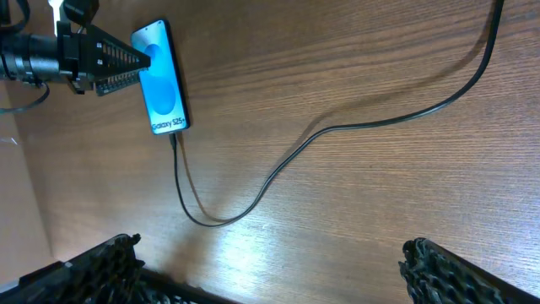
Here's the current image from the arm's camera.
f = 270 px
camera distance: pixel (x=482, y=221) less than pixel (x=126, y=160)? True or false?
=> true
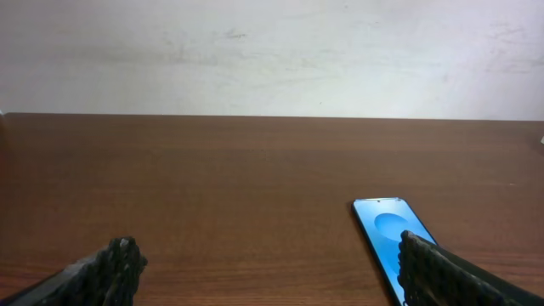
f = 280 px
camera distance: pixel (x=226, y=280) less than pixel (x=414, y=278)? True or false?
=> false
